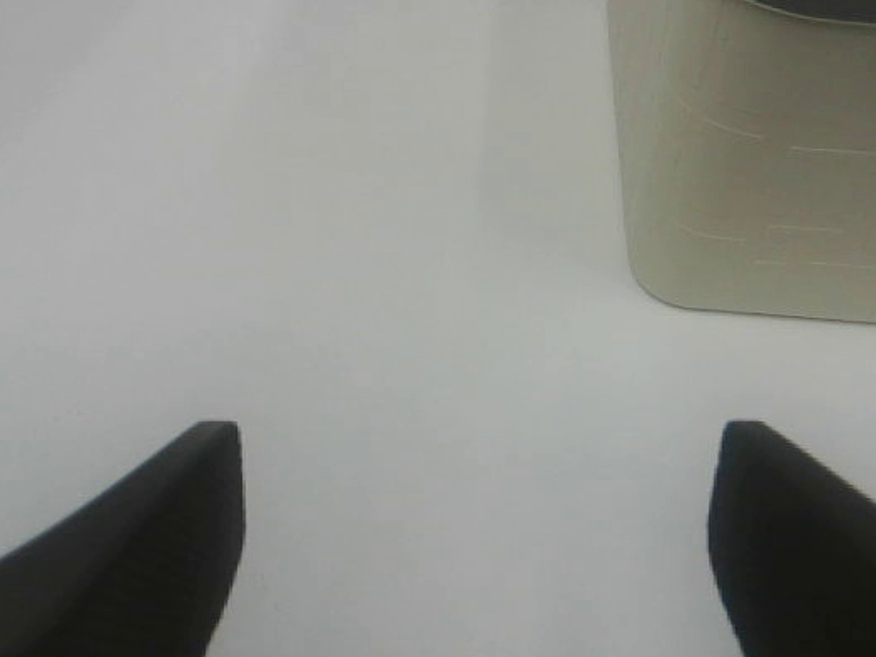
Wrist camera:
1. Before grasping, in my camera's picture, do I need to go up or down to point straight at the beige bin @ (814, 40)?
For the fingers to point right at the beige bin, the wrist-cam view says move up.
